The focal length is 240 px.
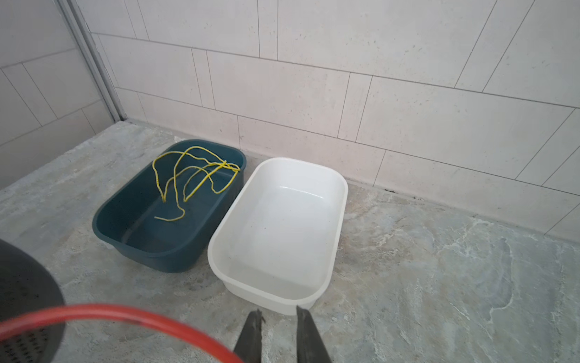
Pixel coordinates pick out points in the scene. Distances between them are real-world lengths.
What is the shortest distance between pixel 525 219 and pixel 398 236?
0.253 metres

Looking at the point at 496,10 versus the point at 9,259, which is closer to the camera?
the point at 9,259

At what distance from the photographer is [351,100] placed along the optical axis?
0.448 meters

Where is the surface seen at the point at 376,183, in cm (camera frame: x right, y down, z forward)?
(18.7, 0.8, 52.8)

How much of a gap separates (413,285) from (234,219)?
0.281 meters

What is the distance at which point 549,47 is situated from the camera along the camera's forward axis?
1.064 ft

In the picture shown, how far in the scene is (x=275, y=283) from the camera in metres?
0.340

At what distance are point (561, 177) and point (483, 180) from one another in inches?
3.72

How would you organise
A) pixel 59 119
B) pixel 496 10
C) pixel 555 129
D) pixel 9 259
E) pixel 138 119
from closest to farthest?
pixel 9 259
pixel 496 10
pixel 555 129
pixel 59 119
pixel 138 119

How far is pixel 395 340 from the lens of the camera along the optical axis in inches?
11.78

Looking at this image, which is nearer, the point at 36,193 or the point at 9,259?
the point at 9,259

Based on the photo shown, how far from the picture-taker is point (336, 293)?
1.107ft

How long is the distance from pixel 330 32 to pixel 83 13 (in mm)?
577

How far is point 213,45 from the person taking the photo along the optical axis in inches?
18.85

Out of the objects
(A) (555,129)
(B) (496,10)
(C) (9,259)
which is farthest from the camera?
(A) (555,129)

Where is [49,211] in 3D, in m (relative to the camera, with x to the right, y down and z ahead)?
(-0.443, 0.050, 0.414)

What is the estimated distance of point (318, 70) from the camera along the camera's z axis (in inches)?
17.22

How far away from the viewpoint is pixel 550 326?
0.325 m

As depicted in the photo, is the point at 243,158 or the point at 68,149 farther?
the point at 68,149

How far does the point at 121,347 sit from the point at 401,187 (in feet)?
1.741

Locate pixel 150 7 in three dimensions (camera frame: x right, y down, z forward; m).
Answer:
(-0.282, -0.328, 0.476)

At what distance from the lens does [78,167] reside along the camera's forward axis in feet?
1.648

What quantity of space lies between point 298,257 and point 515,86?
1.276 feet
